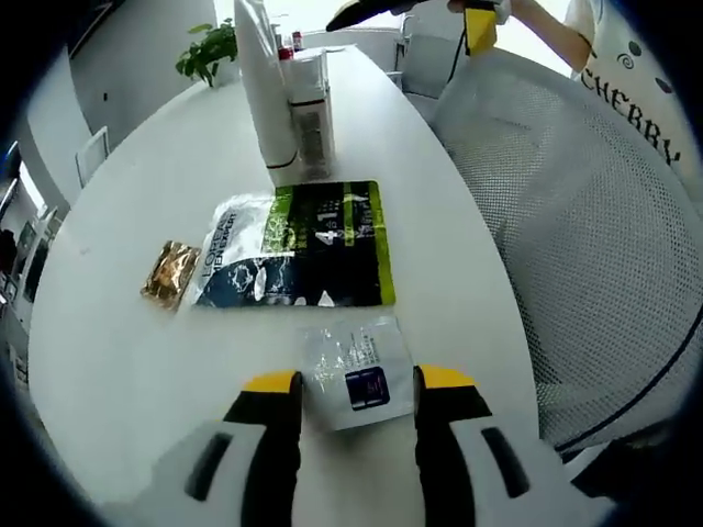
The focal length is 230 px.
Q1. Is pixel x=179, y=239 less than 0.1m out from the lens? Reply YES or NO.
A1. NO.

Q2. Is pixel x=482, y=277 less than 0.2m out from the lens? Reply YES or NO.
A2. YES.

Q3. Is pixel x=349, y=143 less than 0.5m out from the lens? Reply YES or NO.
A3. YES.

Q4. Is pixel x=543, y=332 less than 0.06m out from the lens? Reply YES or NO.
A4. NO.

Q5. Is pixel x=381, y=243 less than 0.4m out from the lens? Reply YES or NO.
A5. YES.

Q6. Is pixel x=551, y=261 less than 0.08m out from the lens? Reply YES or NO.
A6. NO.

